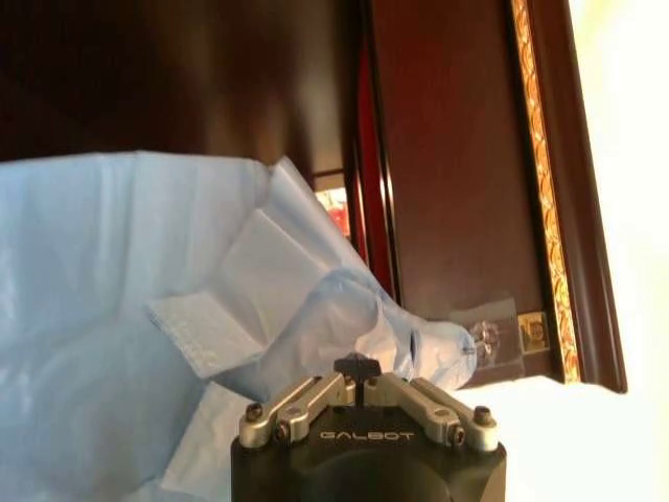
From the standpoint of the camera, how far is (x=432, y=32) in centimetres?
31.9

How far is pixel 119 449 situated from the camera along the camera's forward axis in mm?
270

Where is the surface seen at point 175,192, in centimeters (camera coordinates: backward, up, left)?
(-29.5, 4.0, 14.3)

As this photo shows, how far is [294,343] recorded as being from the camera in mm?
261

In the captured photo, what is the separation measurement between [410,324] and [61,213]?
0.969 feet

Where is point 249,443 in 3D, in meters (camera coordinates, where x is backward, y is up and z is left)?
(-0.120, -0.051, 0.032)

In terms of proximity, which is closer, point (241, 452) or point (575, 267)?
point (241, 452)

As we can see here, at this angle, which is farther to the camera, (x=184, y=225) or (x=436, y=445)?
(x=184, y=225)

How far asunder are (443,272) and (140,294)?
10.18 inches

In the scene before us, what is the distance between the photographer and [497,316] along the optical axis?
0.972 ft

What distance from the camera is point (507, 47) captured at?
319mm

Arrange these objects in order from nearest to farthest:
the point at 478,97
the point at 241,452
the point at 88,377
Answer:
1. the point at 241,452
2. the point at 88,377
3. the point at 478,97

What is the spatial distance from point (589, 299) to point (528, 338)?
0.052 metres

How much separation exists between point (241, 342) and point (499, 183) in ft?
0.801

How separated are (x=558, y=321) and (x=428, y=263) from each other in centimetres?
11.4

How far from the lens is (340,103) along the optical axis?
2.724ft

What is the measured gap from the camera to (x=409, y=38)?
318 millimetres

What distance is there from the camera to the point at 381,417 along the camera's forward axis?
14.1 centimetres

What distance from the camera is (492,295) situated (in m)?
0.299

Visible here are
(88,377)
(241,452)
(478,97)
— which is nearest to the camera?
(241,452)

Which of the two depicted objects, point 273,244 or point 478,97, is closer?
point 273,244

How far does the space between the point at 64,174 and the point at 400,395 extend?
304 mm

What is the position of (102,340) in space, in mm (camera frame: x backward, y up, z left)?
(-277, -53, 194)
